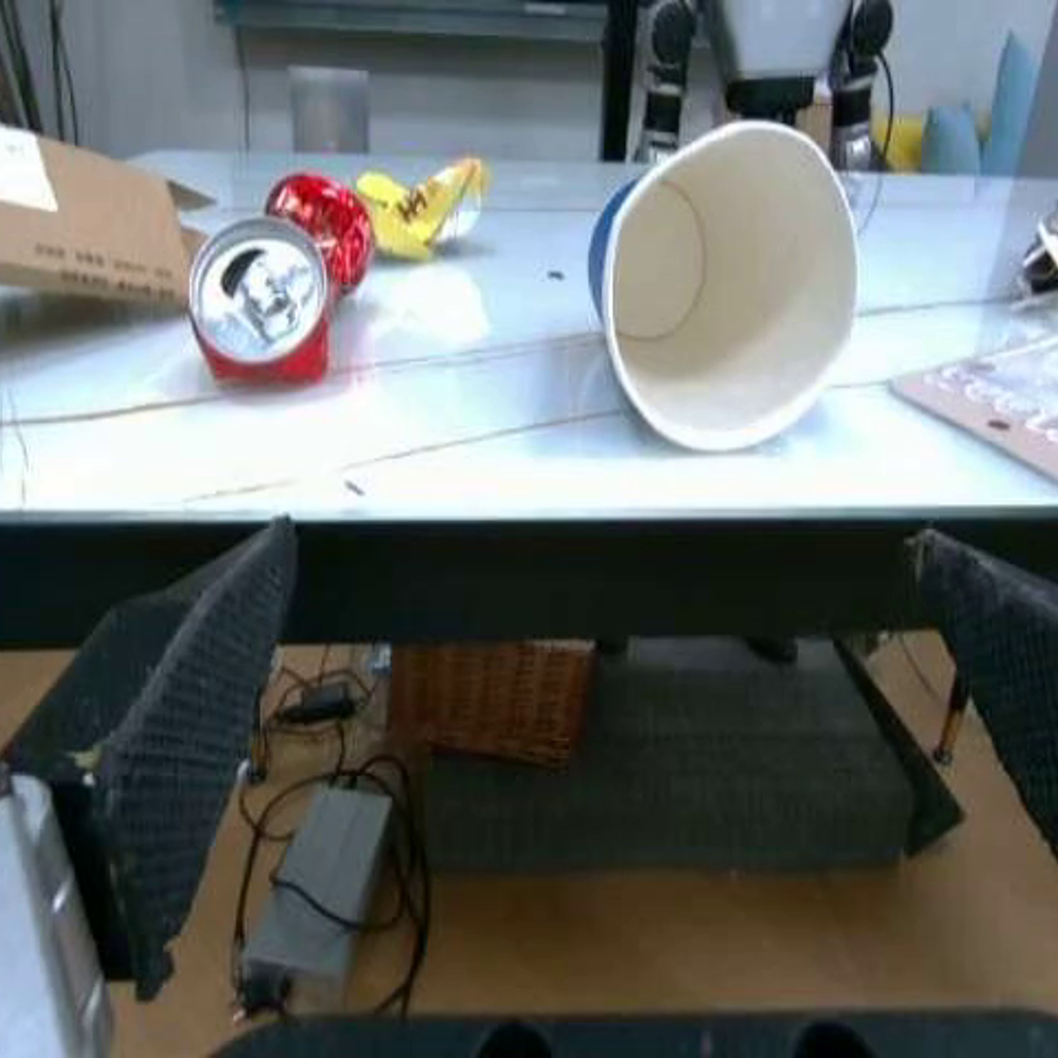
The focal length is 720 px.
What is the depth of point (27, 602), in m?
0.23
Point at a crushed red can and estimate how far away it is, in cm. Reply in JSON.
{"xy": [309, 199], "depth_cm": 35.3}
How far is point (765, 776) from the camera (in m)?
1.14
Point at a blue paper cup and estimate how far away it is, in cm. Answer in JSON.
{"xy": [732, 362], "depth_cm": 30.5}
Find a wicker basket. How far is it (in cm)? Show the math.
Position in the image: (501, 699)
Edges: (391, 703), (585, 703)
Apparent size = 585 - 391 = 194 px
Actual size ≈ 29.6 cm
Distance = focal length * actual size / apparent size = 720 * 29.6 / 194 = 109.9 cm
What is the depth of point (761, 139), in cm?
24.1
